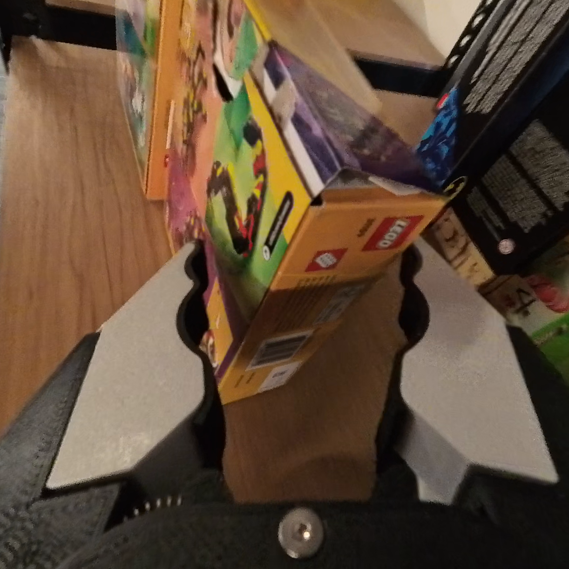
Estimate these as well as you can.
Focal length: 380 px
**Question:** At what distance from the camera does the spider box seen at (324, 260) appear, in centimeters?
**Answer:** About 10.6cm.

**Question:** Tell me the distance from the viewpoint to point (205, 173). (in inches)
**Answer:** About 6.2in.

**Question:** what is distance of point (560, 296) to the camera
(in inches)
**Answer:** About 10.1in.

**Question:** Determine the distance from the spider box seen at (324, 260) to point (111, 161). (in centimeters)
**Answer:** About 23.6cm.

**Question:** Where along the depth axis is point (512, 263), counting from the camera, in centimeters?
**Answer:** About 27.1cm.

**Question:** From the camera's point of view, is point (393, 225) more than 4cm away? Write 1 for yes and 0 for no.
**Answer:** 1

